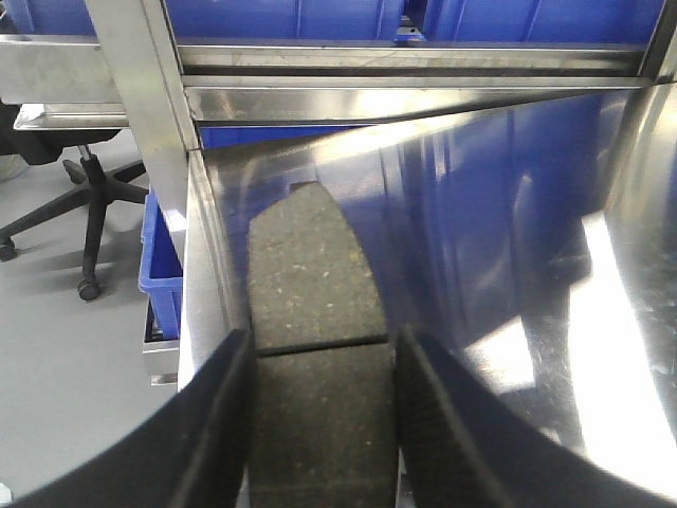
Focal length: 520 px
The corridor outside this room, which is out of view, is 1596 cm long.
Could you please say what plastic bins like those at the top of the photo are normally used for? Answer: They are normally used for storing and carrying items.
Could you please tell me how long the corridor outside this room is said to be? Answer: 1596 cm
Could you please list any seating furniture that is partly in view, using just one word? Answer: Chair
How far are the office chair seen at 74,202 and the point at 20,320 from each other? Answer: 0.38 meters.
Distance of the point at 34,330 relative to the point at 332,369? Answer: 1.50 meters.
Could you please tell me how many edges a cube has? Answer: Twelve edges
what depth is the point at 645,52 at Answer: 0.65 meters.
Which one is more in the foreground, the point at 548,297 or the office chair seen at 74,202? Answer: The point at 548,297.
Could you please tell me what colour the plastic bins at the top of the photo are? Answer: Blue
